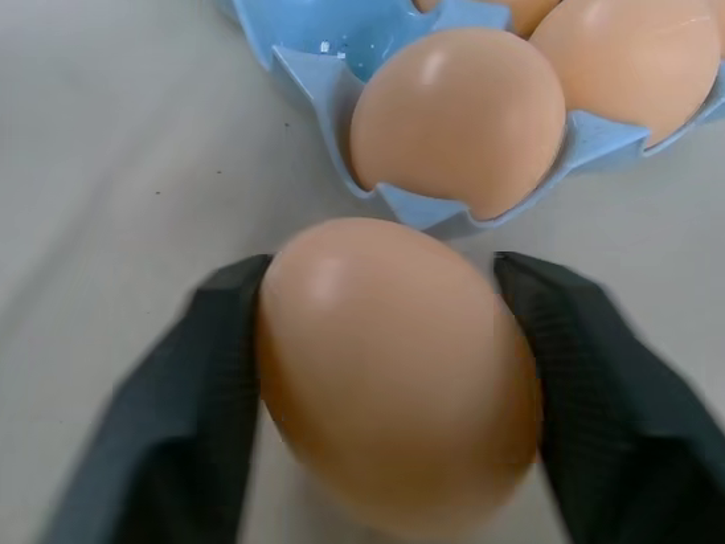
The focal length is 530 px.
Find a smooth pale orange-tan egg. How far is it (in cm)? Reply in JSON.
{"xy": [400, 376], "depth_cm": 7.0}
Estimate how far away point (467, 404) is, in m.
0.070
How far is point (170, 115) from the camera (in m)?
0.158
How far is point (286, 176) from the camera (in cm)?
14.4
